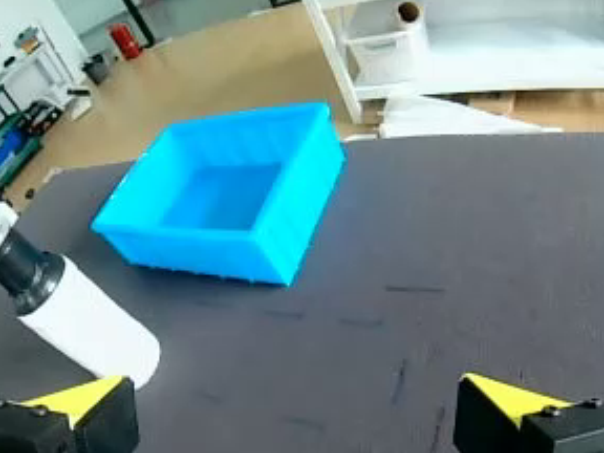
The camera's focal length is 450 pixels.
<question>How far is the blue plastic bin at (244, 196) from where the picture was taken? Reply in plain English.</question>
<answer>It's 0.480 m away.</answer>
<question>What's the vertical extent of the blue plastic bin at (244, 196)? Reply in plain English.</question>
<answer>Its top is 0.072 m up.</answer>
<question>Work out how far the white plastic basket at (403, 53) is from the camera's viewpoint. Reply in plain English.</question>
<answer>Looks like 1.500 m.</answer>
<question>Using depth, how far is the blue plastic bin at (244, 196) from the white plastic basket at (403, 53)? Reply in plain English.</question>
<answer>They're about 1.249 m apart.</answer>
